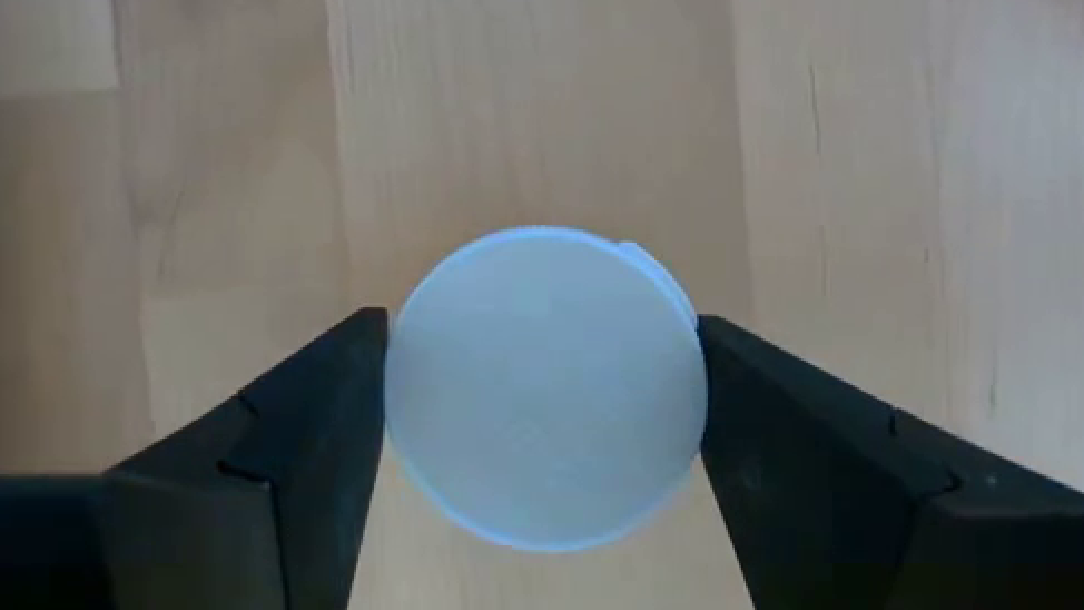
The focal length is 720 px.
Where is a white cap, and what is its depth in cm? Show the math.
Pixel: (548, 390)
Edges: (546, 228), (546, 551)
Size in pixels = 551 - 228 = 323 px
Actual size ≈ 4.4 cm
Depth = focal length * actual size / size in pixels = 720 * 4.4 / 323 = 9.8 cm
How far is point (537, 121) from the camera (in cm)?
16.7
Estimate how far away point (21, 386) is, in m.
0.16
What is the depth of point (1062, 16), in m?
0.17
